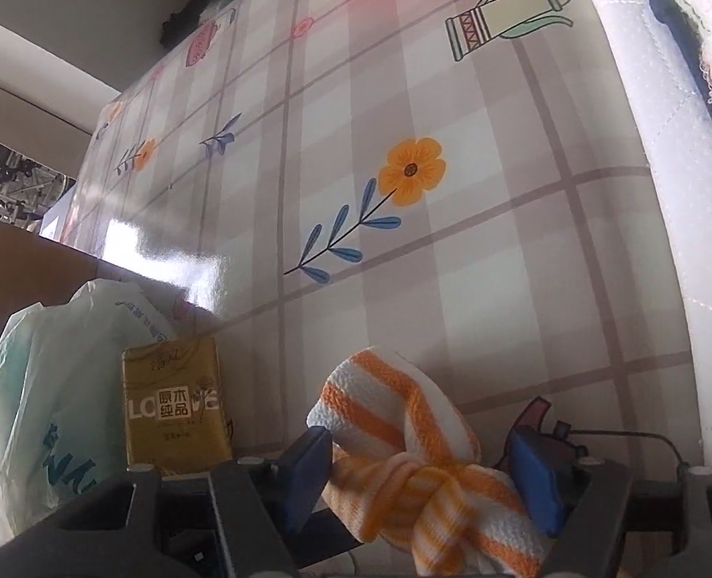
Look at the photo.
- For this image, determine the depth of the point at x=553, y=332.
- Around 16.1 cm.
- What is the direct line distance between the point at x=16, y=522 and the point at x=553, y=332?
- Around 29.3 cm.
- Using depth, how far is the point at x=700, y=221 from the point at x=576, y=92?
- Around 8.4 cm.
- Which is closer to where the photo was taken from, the point at x=576, y=92 or the point at x=546, y=420?
- The point at x=546, y=420.
- If I'm looking through this camera, how far away is the point at x=439, y=330?
- Around 19.2 cm.
- Estimate how far from the lens the point at x=700, y=221 is.
- Around 12.8 cm.
- Please report the distance between the lens and the point at x=16, y=522.
- Around 21.6 cm.
- Along the viewing direction, how far away is the point at x=403, y=127?
- Around 24.0 cm.
